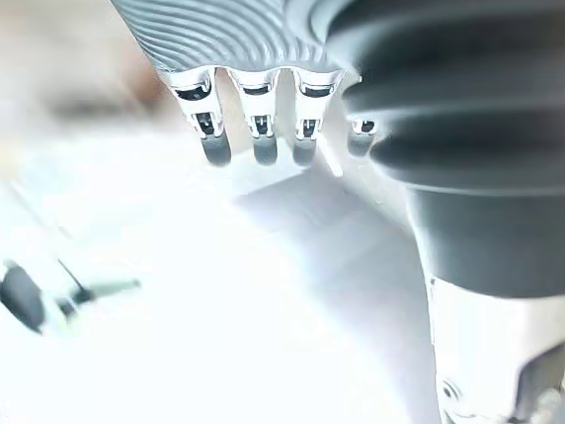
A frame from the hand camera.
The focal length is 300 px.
- Find the distance between the spot at (281, 65) and the camera. Reply in plain English.
- That's 8.9cm.
- Need depth of the spot at (472, 359) from the camera. Reply in plain English.
- Close to 7.6cm.
- What's the depth to the spot at (497, 215)? Reply in plain English.
- Close to 6.0cm.
- By how much does the camera's distance to the spot at (269, 156) exceed its distance to the spot at (175, 9)? Reply in plain English.
- It's 11.7cm deeper.
- What is the depth value of the spot at (305, 44)? Reply in plain English.
- It's 7.7cm away.
- is the camera less than 9cm away from the spot at (484, 200)
Reply YES or NO.
- YES
